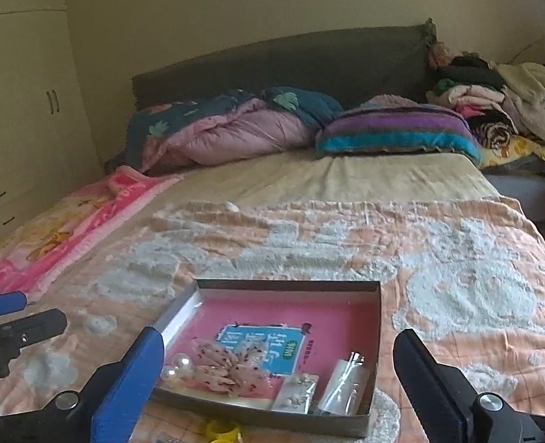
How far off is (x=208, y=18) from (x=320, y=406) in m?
2.565

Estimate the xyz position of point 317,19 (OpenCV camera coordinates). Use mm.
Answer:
(294, -1390, 1961)

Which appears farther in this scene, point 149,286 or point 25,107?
point 25,107

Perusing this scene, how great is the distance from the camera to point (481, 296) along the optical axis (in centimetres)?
41.2

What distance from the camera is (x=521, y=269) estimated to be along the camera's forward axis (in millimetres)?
437

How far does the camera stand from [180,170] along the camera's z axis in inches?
59.58

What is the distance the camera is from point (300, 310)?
0.471 metres

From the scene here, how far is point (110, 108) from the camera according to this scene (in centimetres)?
259.8

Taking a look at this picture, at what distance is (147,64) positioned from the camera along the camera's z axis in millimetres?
2362

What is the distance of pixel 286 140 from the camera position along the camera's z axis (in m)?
1.407

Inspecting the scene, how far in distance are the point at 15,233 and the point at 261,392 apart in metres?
1.461

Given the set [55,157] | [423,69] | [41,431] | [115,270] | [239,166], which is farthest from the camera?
[55,157]

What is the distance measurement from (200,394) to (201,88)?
86.63 inches

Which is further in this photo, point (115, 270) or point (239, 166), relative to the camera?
point (239, 166)

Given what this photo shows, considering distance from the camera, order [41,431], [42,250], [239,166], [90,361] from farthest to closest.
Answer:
[239,166], [42,250], [90,361], [41,431]

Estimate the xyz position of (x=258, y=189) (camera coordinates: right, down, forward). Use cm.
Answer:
(-4.5, -10.1, 104.6)

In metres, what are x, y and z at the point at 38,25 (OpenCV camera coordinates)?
(-2.043, -1.756, 1.967)

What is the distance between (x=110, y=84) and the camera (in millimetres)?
2501

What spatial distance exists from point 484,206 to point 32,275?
1.150 meters

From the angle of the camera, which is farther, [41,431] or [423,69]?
[423,69]

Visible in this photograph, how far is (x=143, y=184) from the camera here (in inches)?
48.88

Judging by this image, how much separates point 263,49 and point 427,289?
6.698 feet

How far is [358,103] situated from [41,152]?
2449 millimetres
